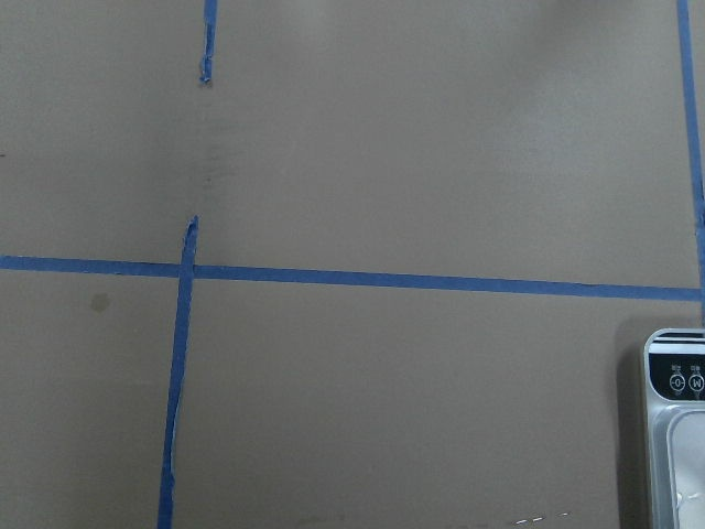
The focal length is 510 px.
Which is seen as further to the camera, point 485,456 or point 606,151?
point 606,151

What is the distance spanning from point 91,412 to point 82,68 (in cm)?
26.0

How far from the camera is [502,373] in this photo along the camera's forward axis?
382 millimetres

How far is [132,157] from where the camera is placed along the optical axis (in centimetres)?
38.8

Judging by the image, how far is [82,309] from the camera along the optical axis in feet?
1.212

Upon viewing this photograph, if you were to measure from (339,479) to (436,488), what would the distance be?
7.0 centimetres

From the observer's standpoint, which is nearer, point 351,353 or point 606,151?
point 351,353

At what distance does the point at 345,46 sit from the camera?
1.355 feet

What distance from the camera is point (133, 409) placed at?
36.1 cm

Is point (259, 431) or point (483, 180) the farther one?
point (483, 180)

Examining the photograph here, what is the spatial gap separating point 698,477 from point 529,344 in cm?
13.8

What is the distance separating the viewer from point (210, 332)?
0.373 meters

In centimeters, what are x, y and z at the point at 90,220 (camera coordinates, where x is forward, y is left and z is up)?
(37.9, 19.4, 3.4)

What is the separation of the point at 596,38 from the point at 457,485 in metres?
0.377

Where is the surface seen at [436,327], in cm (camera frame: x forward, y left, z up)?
(38.4, -6.3, -4.5)

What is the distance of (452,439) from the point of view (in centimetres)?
37.2

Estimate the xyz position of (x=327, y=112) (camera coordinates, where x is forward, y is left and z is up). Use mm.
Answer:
(404, 20, 122)

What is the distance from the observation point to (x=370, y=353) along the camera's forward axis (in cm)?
37.8

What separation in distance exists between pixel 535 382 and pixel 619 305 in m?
0.091

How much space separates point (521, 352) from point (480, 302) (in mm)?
48

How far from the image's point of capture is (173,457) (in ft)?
1.174
